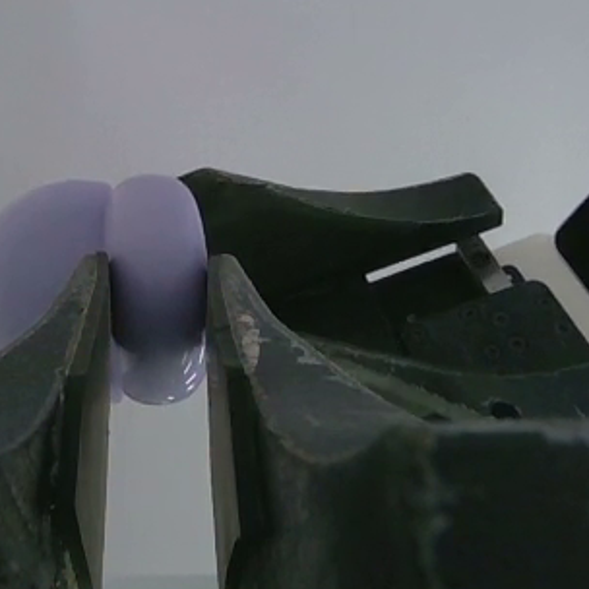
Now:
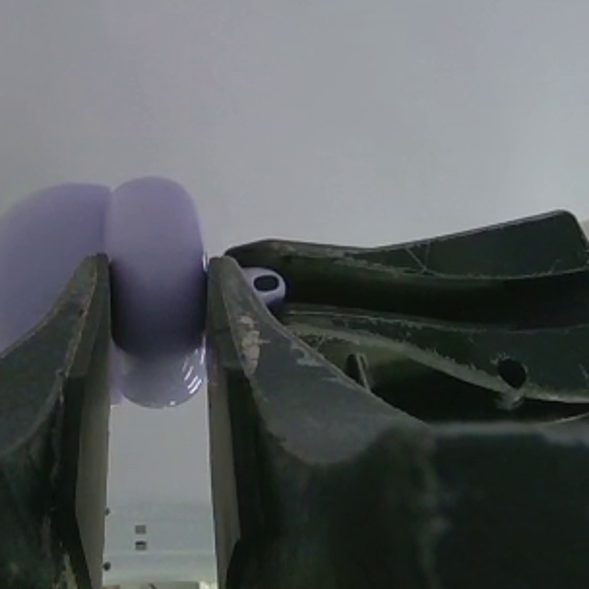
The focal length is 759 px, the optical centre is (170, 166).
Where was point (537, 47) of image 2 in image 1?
[508, 124]
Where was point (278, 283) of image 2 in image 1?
moved
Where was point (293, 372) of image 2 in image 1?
on the gripper
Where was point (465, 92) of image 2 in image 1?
[442, 167]
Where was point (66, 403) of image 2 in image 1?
on the gripper
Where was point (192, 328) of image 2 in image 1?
on the gripper
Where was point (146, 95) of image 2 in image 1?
[133, 173]
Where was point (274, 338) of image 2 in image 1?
on the gripper
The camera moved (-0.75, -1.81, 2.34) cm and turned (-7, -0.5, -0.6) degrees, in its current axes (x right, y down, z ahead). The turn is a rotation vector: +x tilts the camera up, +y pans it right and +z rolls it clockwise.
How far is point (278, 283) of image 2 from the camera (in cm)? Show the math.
In image 1: it moved, so can't triangulate
Depth ≈ 18.6 cm
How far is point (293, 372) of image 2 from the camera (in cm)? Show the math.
In image 1: it moves with the camera, so can't triangulate
Depth ≈ 8.6 cm
